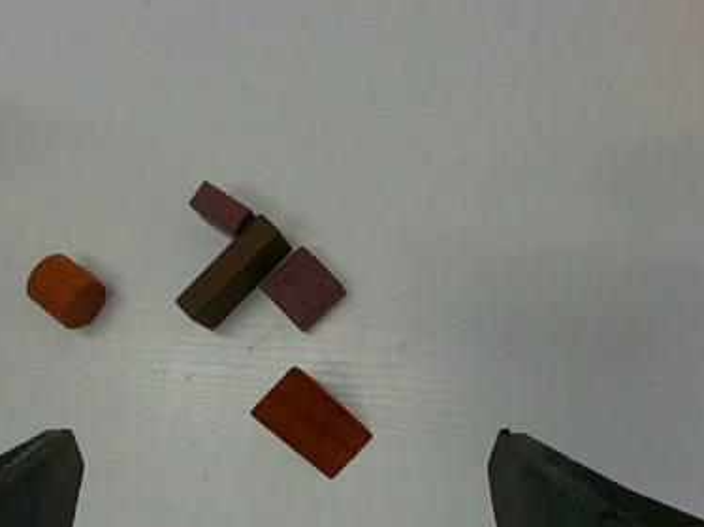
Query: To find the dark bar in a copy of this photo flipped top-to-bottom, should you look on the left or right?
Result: left
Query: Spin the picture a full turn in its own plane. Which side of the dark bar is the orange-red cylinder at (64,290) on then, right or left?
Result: left
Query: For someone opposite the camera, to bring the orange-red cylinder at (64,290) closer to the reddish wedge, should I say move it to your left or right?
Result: left
